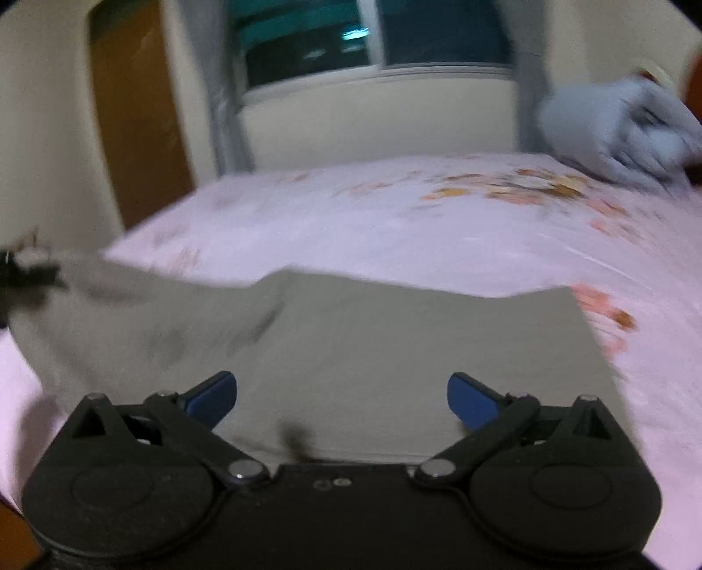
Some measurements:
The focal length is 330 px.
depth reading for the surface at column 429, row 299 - 12.1 in
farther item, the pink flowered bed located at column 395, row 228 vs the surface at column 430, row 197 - The surface at column 430, row 197
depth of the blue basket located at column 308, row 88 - Blue basket not visible
